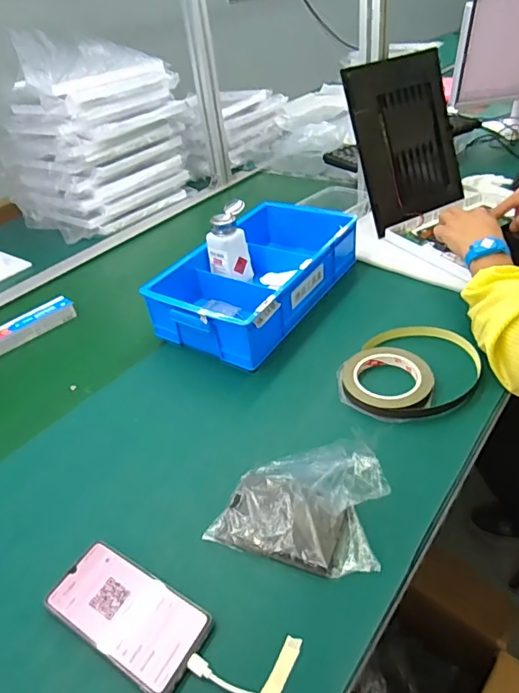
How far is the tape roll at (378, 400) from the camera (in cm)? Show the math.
Endpoints: (340, 381), (434, 381)
Physical size: about 12.1 cm
Apparent size = 434 - 340 = 94 px
Focal length: about 480 px
Distance = focal length * physical size / apparent size = 480 * 12.1 / 94 = 61.8 cm
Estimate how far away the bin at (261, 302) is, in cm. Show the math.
Endpoints: (171, 343), (353, 216)
Physical size: about 36.9 cm
Apparent size = sqrt((353 - 171)^2 + (343 - 216)^2) = 222 px
Distance = focal length * physical size / apparent size = 480 * 36.9 / 222 = 79.8 cm
